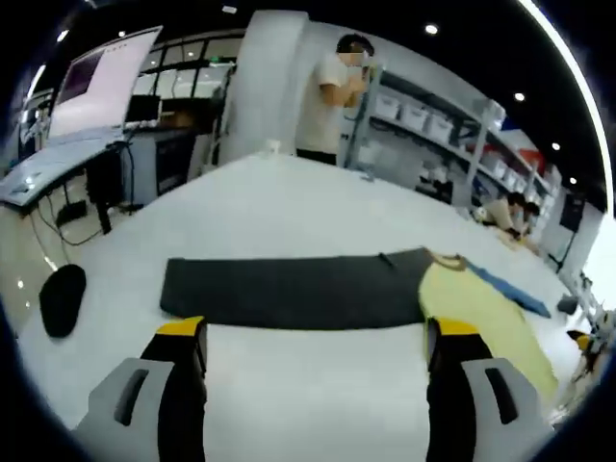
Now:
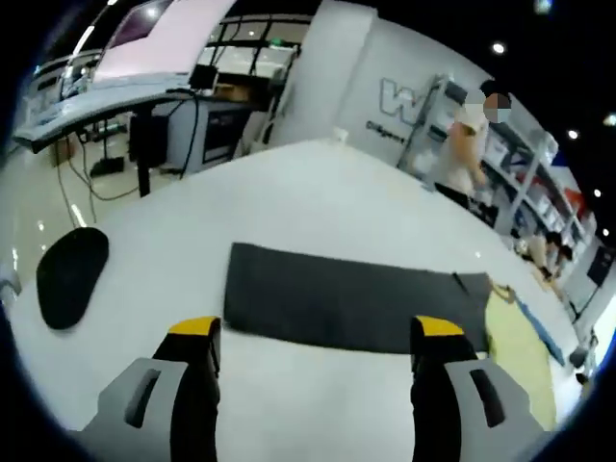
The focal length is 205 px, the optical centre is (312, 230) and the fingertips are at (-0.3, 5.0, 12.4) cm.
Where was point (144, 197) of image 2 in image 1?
[107, 235]
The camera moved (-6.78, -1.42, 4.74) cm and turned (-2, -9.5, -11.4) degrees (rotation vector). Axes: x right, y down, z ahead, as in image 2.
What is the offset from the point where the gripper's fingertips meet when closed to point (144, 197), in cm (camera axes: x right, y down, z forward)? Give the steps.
Same point in image 1: (107, 235)
Lens distortion: too large to triangulate
Estimated depth ≈ 19.4 cm
Right of the camera ≈ -21.4 cm
Down from the camera ≈ -4.2 cm
From the fingertips = (right, down, depth) − fingertips = (-21.4, -4.2, 19.4) − (-0.3, 5.0, 12.4) = (-21.1, -9.2, 7.0) cm
Between the fingers? no
